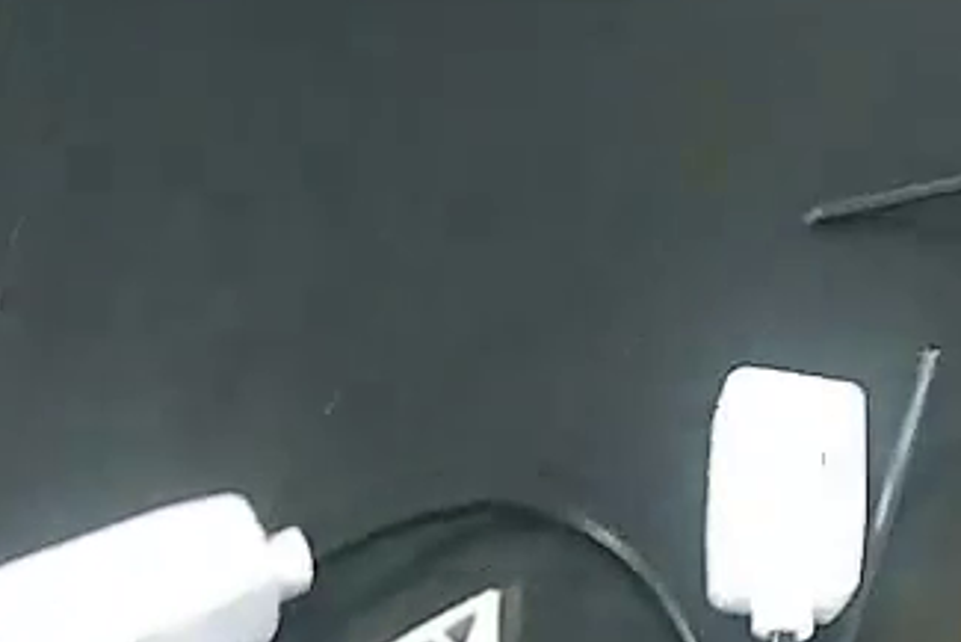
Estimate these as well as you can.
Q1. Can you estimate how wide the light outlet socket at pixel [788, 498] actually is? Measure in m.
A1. 0.033 metres

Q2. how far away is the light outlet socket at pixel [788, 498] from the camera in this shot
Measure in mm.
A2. Maybe 272 millimetres.

